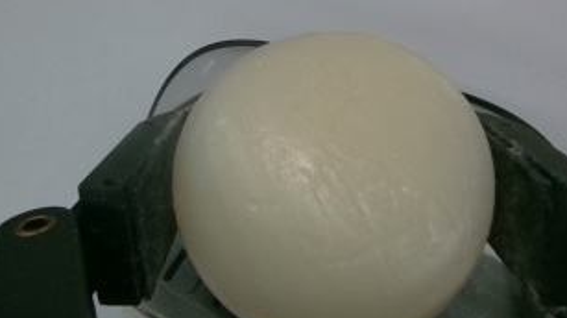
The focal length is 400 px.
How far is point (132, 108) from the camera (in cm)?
19.7
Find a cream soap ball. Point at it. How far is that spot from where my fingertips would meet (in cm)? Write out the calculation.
Where the fingertips would meet: at (322, 147), depth ≈ 11.2 cm
Cream soap ball: at (333, 176), depth ≈ 6.8 cm
Ahead = object depth − fingertip depth = 6.8 − 11.2 = -4.4 cm
Right of the fingertips ≈ -0.2 cm
Down from the fingertips ≈ 0.2 cm
Distance = √(ahead² + right² + down²) = √((-4.4)² + (-0.2)² + 0.2²) = 4.4 cm
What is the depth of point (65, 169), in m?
0.187
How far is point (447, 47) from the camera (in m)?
0.185
